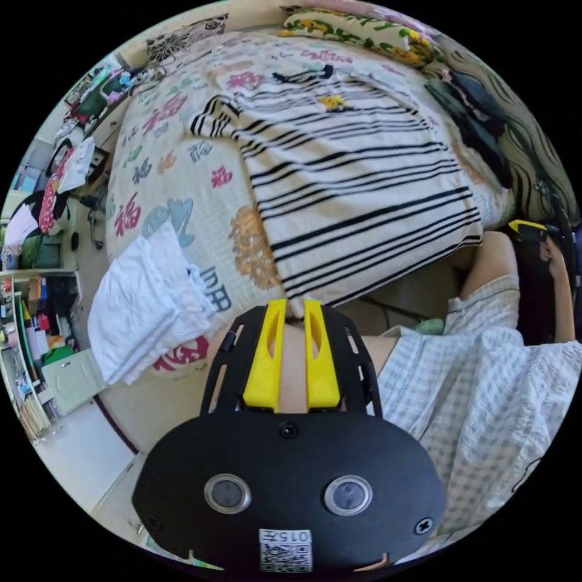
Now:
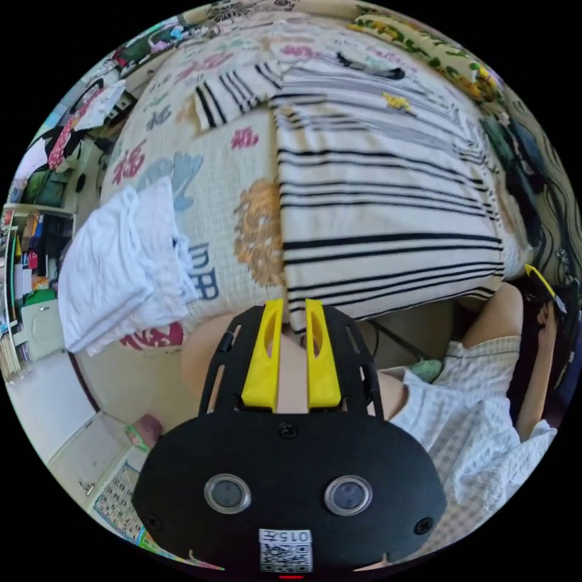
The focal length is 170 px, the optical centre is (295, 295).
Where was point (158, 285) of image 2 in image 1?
[182, 307]
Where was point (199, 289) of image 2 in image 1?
[215, 303]
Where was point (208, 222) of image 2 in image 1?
[211, 250]
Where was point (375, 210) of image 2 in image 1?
[338, 201]
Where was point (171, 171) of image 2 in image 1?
[169, 216]
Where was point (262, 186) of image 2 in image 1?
[246, 212]
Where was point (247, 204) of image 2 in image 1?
[237, 229]
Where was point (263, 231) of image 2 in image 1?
[255, 247]
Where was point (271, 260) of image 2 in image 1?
[266, 267]
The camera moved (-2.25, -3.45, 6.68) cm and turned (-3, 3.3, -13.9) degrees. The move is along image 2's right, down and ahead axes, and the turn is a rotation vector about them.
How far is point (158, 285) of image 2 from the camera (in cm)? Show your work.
In image 1: (182, 307)
Lens distortion: too large to triangulate
Estimated depth: about 22.4 cm
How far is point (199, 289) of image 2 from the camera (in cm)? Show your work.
In image 1: (215, 303)
Lens distortion: too large to triangulate
Estimated depth: about 28.1 cm
